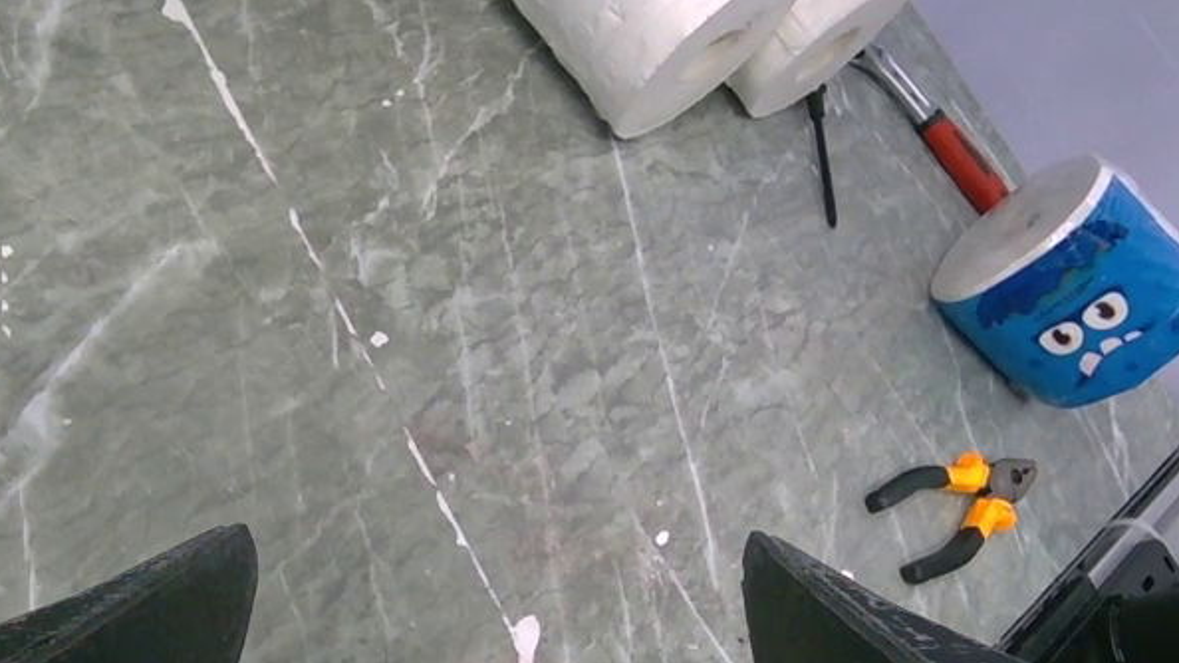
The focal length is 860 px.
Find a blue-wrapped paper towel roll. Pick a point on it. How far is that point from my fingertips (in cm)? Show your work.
Where the fingertips would meet: at (494, 549), depth ≈ 14.9 cm
Blue-wrapped paper towel roll: at (1072, 284), depth ≈ 45.8 cm
Forward = object depth - fingertip depth = 45.8 - 14.9 = 30.9 cm
Right of the fingertips ≈ 29.9 cm
Down from the fingertips ≈ -10.6 cm
Total distance = √(forward² + right² + down²) = √(30.9² + 29.9² + (-10.6)²) = 44.3 cm
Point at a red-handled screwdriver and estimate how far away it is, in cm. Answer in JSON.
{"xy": [979, 179], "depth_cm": 60.1}
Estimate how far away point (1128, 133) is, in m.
0.630
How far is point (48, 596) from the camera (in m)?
0.248
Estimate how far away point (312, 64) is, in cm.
37.1
